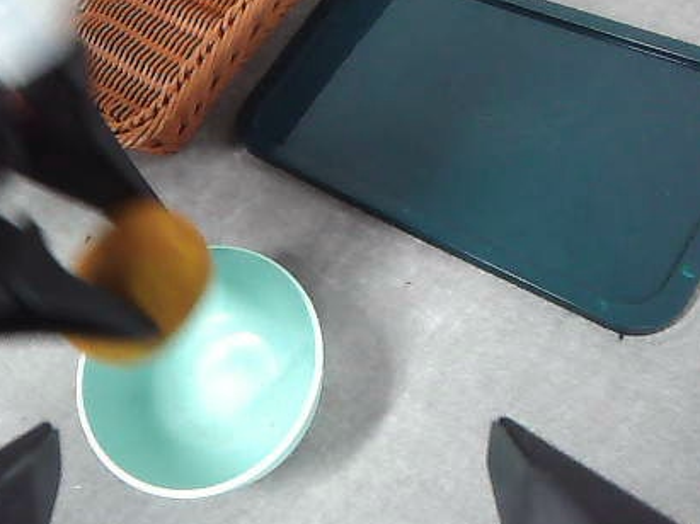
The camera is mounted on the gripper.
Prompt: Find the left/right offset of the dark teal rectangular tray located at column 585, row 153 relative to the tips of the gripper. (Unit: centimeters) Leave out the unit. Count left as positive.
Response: -16.2

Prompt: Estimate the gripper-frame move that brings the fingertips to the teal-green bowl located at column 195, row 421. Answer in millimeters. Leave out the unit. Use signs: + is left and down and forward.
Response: 42, 151, 239

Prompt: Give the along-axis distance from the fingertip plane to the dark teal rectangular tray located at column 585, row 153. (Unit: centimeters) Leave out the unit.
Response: 29.0

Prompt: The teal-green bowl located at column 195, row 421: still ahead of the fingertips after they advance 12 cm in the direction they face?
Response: Yes.

